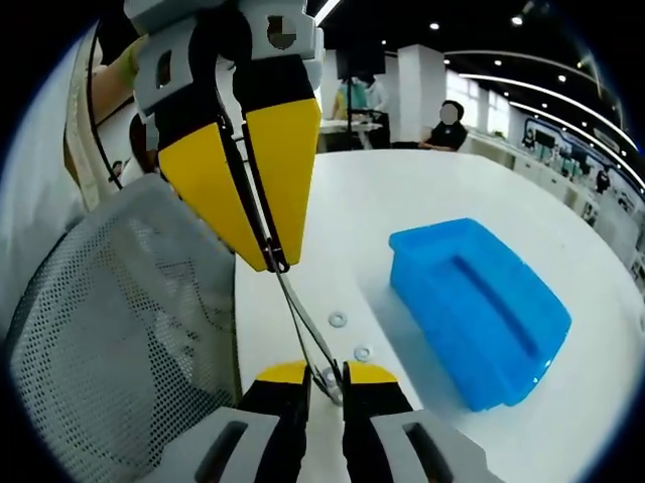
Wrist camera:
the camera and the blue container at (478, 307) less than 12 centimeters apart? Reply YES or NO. NO
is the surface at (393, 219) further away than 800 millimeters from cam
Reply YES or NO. NO
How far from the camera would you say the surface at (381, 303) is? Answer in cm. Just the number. 19
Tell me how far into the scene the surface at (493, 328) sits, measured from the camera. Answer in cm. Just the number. 14
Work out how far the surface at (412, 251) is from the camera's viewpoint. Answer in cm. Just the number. 19
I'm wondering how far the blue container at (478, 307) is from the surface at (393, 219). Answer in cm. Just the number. 18
